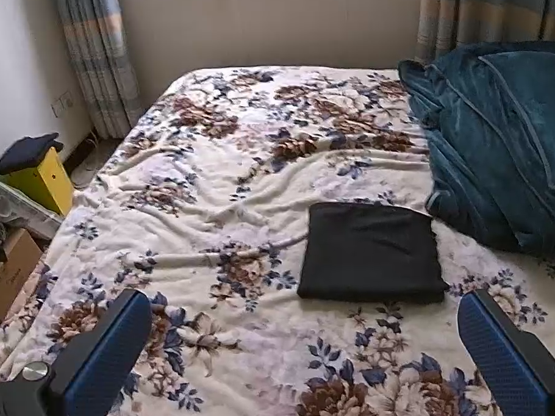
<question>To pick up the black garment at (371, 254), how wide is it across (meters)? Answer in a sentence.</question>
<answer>From the image, the width of the black garment at (371, 254) is estimated at 0.288m.</answer>
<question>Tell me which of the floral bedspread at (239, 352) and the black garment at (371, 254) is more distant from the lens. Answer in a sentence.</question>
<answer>In this photo, of the floral bedspread at (239, 352) and the black garment at (371, 254), the more distant one is the black garment.</answer>
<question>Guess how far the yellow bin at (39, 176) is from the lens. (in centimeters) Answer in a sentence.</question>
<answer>From the viewpoint of this photo, the yellow bin at (39, 176) is 129.0cm away.</answer>
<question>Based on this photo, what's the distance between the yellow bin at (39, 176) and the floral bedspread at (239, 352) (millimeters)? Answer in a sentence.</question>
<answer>The vector from the yellow bin at (39, 176) to the floral bedspread at (239, 352) has a length of 1234mm.</answer>
